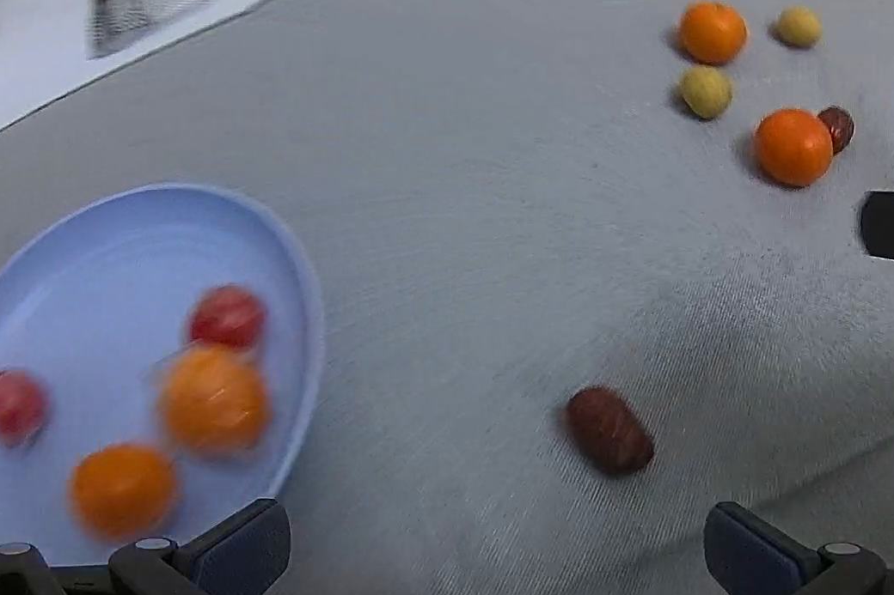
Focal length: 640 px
<question>If a printed copy of the photo were rotated by 180 degrees twice, where would the blue plate at (92, 304) be, right or left?</question>
<answer>Left</answer>
<question>Swinging the camera right or left would put the wrinkled dark red date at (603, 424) closer to the centre of view. Which is it?</question>
<answer>Right</answer>
